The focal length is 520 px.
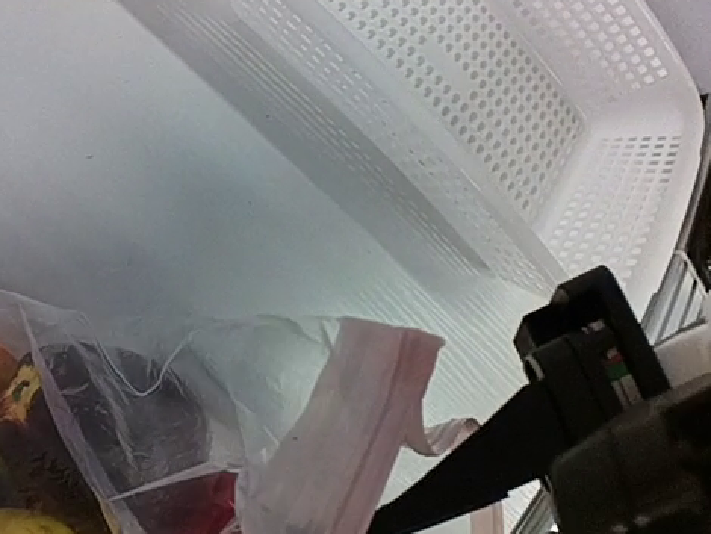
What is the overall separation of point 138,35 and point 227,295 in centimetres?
16.9

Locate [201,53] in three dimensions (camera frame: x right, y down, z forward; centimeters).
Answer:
(-9.2, -13.2, 28.8)

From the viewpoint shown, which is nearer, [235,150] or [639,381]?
[639,381]

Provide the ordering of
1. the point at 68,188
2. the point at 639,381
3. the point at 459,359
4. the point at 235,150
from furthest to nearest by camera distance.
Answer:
the point at 459,359
the point at 235,150
the point at 68,188
the point at 639,381

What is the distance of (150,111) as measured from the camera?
10.77 inches

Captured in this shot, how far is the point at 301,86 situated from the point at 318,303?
13.7 cm

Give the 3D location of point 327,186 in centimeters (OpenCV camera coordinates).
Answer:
(-1.7, -5.0, 31.8)

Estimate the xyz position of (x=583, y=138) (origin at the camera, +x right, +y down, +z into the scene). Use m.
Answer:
(0.204, -0.114, 0.422)

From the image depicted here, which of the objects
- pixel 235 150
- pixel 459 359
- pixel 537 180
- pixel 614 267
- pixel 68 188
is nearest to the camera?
pixel 68 188

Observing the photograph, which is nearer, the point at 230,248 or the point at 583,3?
the point at 230,248

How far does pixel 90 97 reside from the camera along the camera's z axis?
10.16 inches

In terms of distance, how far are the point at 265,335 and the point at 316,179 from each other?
100 mm

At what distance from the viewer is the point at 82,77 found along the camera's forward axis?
256 mm

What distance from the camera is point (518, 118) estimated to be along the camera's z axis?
1.288 ft

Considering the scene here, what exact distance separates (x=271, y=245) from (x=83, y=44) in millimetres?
169

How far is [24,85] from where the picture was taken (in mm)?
241

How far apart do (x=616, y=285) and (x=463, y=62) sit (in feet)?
0.995

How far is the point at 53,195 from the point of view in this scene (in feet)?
0.811

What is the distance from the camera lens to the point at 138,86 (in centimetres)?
27.1

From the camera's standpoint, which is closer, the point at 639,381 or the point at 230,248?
the point at 639,381

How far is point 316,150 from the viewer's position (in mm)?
317

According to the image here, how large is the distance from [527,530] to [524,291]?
198 millimetres

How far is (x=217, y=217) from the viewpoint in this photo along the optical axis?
287 mm
